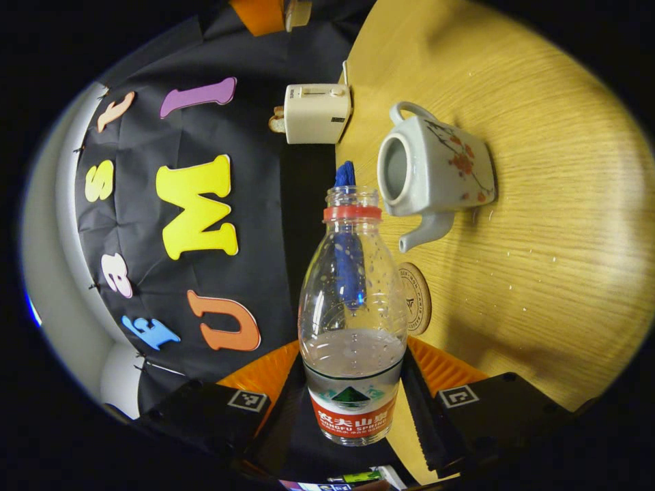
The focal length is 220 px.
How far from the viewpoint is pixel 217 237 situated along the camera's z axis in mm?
626

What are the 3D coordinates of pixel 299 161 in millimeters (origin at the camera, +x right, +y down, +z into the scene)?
(-88, -282, 595)

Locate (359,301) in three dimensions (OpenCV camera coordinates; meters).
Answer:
(0.013, 0.028, 0.090)

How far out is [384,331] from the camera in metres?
0.089

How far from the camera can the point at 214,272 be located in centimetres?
65.6

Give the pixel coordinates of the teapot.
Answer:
(432,174)

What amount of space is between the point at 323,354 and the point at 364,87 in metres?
0.454

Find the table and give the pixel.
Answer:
(568,225)

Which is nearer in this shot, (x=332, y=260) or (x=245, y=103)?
(x=332, y=260)

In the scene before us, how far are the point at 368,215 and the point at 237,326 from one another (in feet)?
2.558

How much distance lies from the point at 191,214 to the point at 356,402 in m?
0.726

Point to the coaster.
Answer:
(415, 298)

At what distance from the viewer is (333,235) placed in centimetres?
9.9

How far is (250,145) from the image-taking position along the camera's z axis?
560 mm

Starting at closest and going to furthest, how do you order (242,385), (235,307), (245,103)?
(242,385) → (245,103) → (235,307)

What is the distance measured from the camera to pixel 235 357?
70.8cm

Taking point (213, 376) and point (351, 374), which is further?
point (213, 376)

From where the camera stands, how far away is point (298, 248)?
2.114ft

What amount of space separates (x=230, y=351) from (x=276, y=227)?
595mm

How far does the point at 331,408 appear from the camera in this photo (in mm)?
83

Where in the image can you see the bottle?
[352,320]
